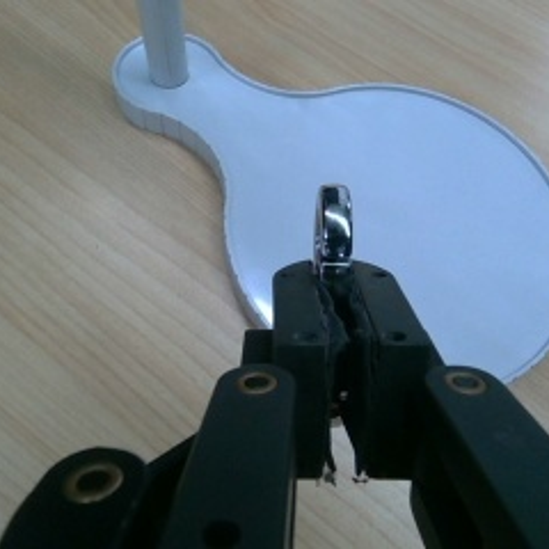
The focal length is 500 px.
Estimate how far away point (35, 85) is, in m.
0.265
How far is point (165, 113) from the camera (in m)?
0.249
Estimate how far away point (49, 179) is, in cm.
24.3
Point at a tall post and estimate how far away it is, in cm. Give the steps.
Position in the image: (165, 69)
Opposite edges: (144, 45), (183, 41)
Size in pixels = sqrt((183 - 144)**2 + (45 - 41)**2) = 39 px
Real size ~ 1.8 cm
Depth = focal length * real size / size in pixels = 500 * 1.8 / 39 = 23.1 cm
